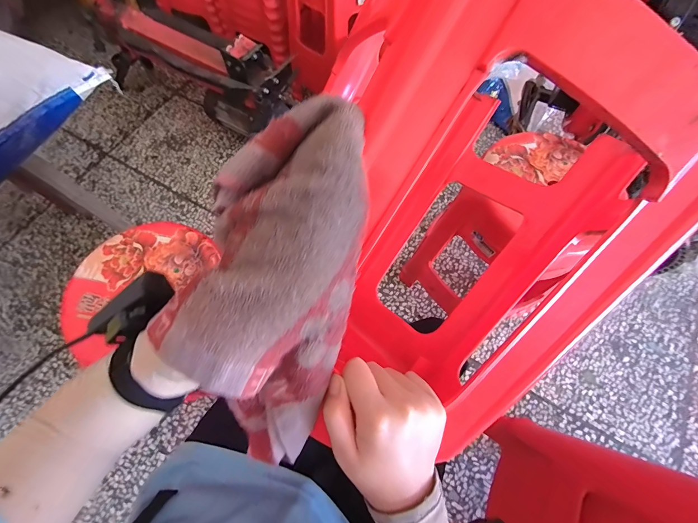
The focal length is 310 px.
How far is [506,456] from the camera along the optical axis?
73.0 centimetres

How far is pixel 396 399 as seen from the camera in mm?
236

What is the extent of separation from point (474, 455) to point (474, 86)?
40.99 inches

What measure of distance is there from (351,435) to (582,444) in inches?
22.99

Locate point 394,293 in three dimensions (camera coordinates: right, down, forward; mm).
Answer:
(163, 116, 1138)

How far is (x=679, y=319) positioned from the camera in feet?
3.657

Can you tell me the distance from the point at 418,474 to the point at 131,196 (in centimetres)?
145.4

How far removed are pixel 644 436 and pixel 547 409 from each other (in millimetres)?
289

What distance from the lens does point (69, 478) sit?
0.753 feet

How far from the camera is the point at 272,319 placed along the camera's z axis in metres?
0.196

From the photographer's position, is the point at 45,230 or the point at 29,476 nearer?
the point at 29,476

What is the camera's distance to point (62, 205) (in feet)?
3.954

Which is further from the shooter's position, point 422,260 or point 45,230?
point 45,230

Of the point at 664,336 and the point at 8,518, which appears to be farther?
the point at 664,336

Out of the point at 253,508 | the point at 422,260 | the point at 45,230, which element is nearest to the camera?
the point at 253,508

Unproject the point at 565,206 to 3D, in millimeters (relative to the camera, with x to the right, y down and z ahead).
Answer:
(320, -81, 465)

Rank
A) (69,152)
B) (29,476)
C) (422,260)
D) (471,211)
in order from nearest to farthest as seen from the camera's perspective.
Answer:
(29,476), (471,211), (422,260), (69,152)

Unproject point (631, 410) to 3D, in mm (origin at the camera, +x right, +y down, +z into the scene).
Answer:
(897, 474, 1000)

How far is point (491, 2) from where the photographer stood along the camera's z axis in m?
0.193

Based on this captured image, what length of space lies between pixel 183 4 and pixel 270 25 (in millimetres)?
481

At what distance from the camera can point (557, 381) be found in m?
1.026

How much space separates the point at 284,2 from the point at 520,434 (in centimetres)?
163.0

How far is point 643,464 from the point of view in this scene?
462 mm
